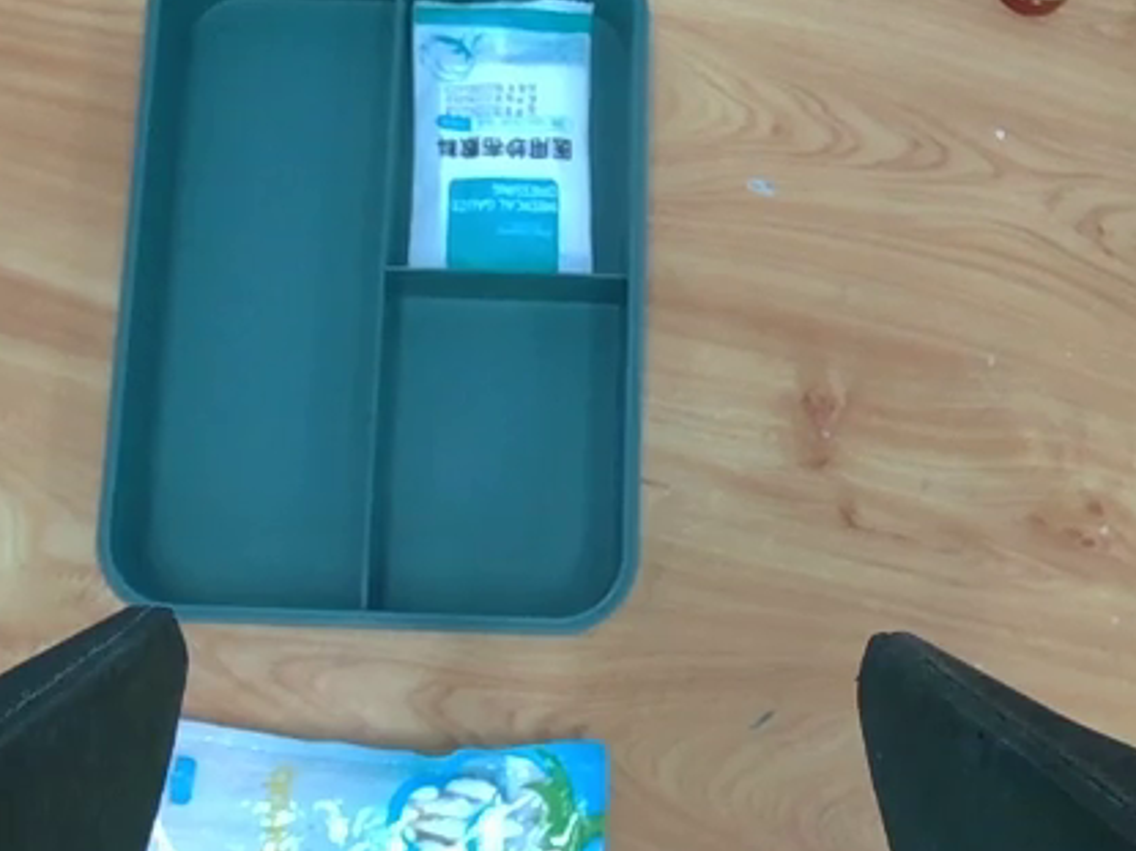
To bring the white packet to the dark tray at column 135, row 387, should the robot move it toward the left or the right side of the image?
left

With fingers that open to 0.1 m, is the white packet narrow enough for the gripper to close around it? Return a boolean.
true

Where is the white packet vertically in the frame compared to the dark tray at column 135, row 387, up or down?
up

